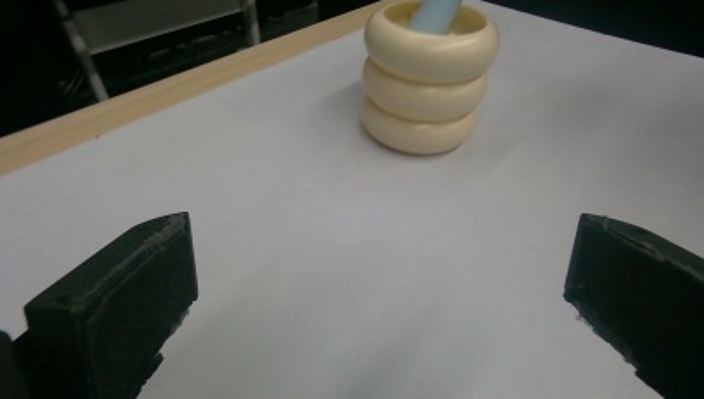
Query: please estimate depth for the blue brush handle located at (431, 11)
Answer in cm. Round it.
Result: roughly 29 centimeters
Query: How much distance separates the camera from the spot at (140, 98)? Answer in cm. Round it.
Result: roughly 42 centimeters
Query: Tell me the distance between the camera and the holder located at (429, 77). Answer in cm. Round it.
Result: roughly 27 centimeters
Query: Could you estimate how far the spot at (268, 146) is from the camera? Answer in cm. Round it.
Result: roughly 33 centimeters
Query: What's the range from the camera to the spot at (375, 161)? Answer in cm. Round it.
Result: roughly 32 centimeters
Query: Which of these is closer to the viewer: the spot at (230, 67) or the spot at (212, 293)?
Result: the spot at (212, 293)
